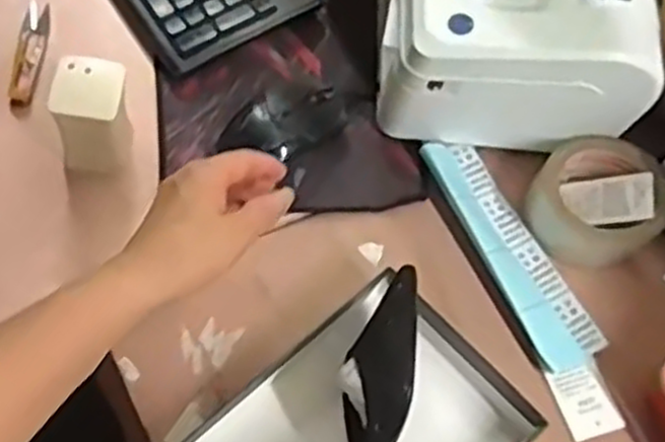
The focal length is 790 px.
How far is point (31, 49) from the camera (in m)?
0.670
